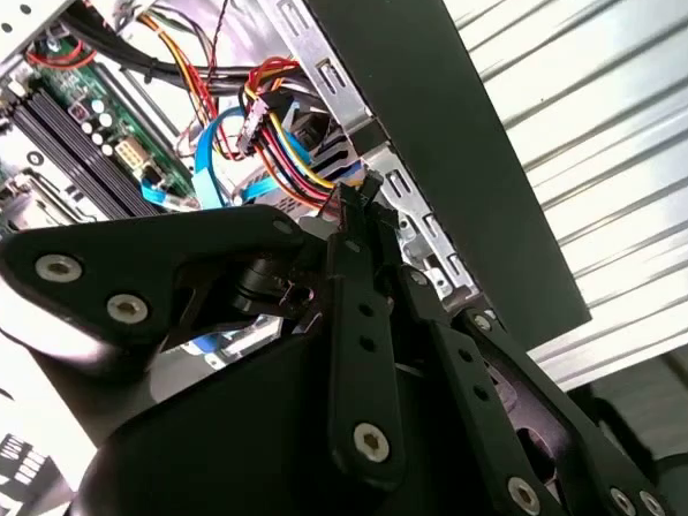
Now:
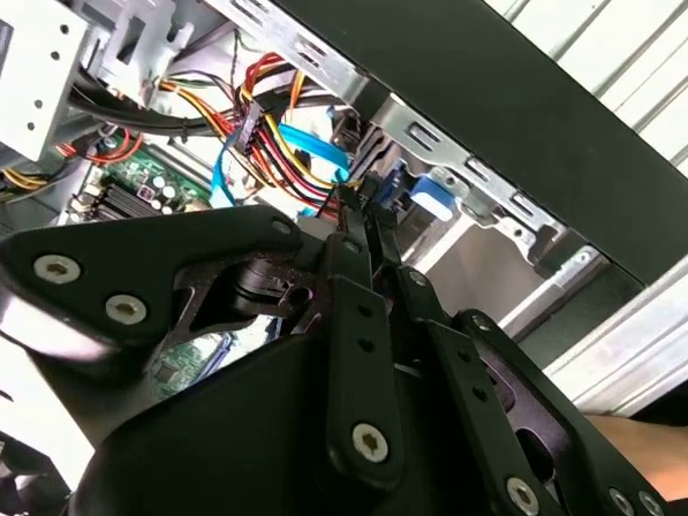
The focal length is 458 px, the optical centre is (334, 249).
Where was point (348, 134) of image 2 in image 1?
[310, 131]
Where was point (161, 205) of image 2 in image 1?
[93, 130]
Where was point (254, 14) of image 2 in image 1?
[294, 24]
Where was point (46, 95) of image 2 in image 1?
[37, 3]
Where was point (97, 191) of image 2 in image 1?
[22, 92]
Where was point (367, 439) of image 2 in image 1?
on the gripper
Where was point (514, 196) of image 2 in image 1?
[451, 255]
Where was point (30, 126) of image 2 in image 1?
[5, 27]
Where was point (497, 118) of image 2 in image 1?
[463, 192]
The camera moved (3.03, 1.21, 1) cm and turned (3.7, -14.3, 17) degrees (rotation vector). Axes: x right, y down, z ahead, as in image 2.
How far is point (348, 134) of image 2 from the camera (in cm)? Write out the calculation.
In image 1: (310, 131)
Lens distortion: small
With the camera's turn undone = (310, 131) rotated by (-3.7, 14.3, -17) degrees = (394, 156)
Parallax in x = 394 - 348 = 46 px
Pixels from centre = 394 - 334 = 60 px
Depth = (focal length × move right - pixels from centre × move ahead) / parallax = (458 × 3.03 - 60 × 1) / 46 = (1387.74 - 60) / 46 = 1327.74 / 46 = 28.9 cm
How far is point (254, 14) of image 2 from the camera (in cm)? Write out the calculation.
In image 1: (294, 24)
Lens distortion: small
With the camera's turn undone = (294, 24) rotated by (-3.7, 14.3, -17) degrees = (349, 65)
Parallax in x = 349 - 254 = 95 px
Pixels from centre = 349 - 334 = 15 px
Depth = (focal length × move right - pixels from centre × move ahead) / parallax = (458 × 3.03 - 15 × 1) / 95 = (1387.74 - 15) / 95 = 1372.74 / 95 = 14.4 cm
